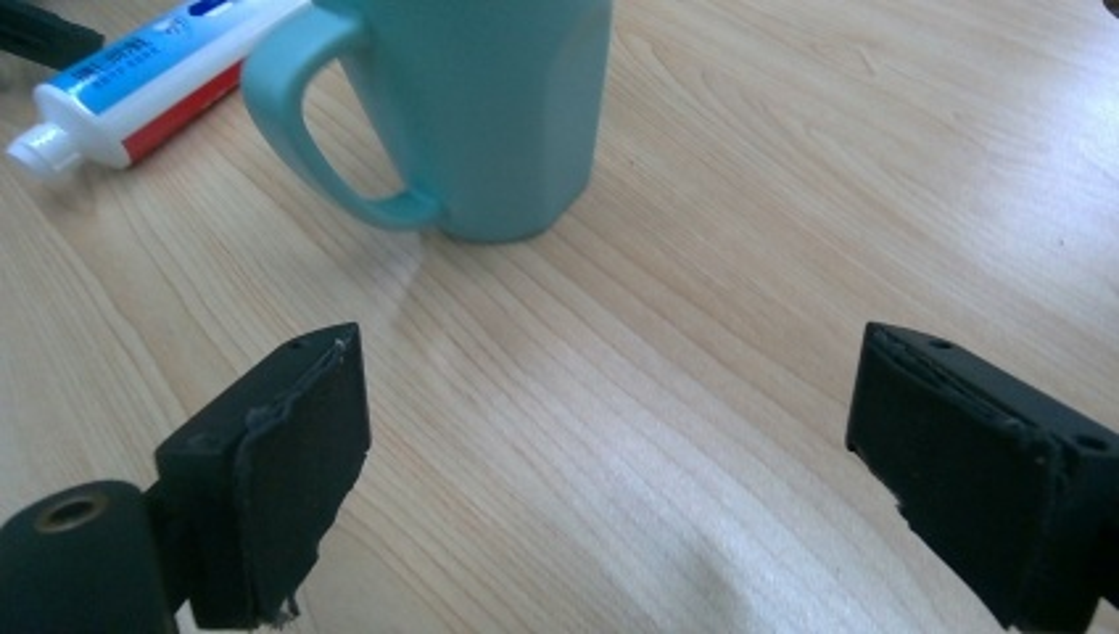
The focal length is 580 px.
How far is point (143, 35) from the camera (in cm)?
23.8
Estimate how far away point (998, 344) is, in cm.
18.0
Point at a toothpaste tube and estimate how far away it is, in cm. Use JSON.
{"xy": [117, 101], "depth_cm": 22.3}
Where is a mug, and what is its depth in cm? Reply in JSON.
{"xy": [476, 72], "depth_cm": 14.5}
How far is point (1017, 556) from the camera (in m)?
0.062
